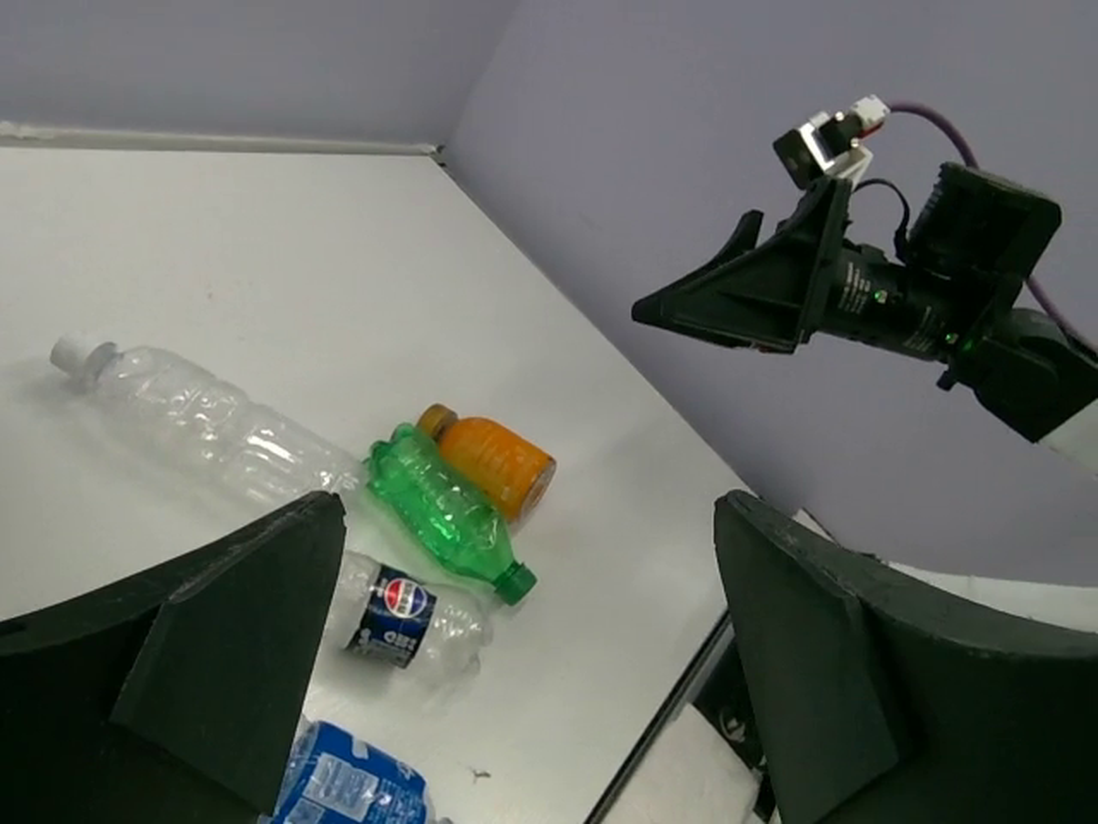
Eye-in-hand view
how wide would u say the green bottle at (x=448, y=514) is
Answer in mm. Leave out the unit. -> 60
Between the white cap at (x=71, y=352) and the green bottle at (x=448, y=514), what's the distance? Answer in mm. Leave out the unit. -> 273
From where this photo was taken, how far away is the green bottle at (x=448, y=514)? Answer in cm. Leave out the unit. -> 50
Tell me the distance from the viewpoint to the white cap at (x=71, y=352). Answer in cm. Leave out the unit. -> 44
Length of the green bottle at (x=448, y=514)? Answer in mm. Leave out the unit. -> 158
